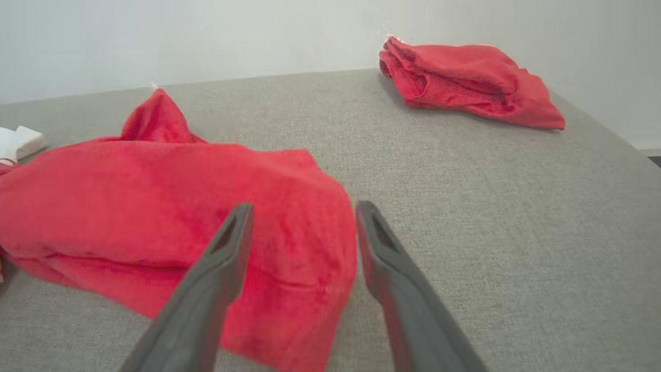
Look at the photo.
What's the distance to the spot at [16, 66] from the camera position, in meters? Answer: About 0.586 meters
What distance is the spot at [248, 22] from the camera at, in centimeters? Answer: About 55.8 centimeters
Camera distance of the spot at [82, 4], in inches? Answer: About 20.9 inches
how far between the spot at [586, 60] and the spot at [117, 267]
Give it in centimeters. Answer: About 81.4 centimeters
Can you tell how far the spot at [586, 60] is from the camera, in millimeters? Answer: About 601 millimeters
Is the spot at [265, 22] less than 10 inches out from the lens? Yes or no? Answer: No
